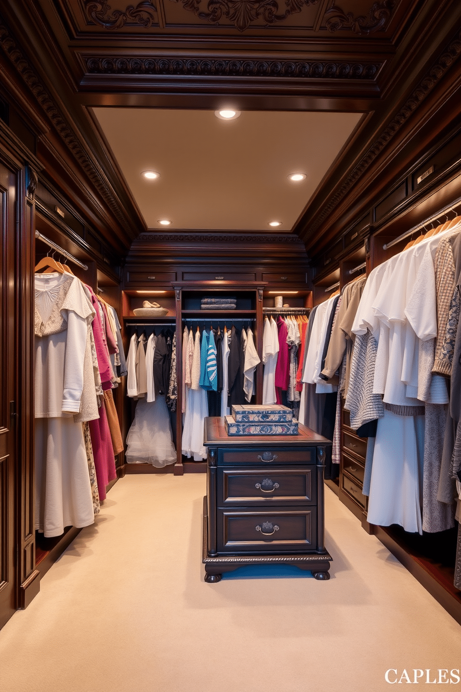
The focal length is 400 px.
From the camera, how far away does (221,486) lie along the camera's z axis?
2.28m

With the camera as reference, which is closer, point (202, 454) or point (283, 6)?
point (283, 6)

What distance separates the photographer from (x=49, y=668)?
159 centimetres

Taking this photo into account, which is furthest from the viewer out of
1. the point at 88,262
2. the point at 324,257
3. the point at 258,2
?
the point at 324,257

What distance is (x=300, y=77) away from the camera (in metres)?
1.98

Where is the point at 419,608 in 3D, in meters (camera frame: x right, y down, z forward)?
(0.93, 1.29, 1.97)

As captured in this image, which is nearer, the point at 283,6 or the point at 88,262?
the point at 283,6

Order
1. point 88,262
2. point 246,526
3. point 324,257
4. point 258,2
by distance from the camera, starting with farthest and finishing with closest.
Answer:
point 324,257
point 88,262
point 246,526
point 258,2

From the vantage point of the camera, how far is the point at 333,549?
2.60m

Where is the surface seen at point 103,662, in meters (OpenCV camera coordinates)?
(-0.51, 1.28, 1.61)

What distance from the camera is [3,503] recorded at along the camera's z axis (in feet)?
6.02

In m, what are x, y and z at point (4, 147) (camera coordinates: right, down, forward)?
(-1.02, -0.89, 1.80)

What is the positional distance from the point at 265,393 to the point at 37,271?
2.69 metres

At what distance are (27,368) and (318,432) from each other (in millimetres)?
2906

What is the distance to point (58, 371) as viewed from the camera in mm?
2471

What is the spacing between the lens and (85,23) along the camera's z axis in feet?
5.65

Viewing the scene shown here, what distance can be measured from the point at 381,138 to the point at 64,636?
3.10 meters

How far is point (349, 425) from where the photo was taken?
3.33 meters

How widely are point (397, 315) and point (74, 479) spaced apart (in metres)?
2.18

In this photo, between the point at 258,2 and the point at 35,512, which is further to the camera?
the point at 35,512

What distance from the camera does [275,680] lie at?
1.52m

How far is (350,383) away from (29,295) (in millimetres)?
1949

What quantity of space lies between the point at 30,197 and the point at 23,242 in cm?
26
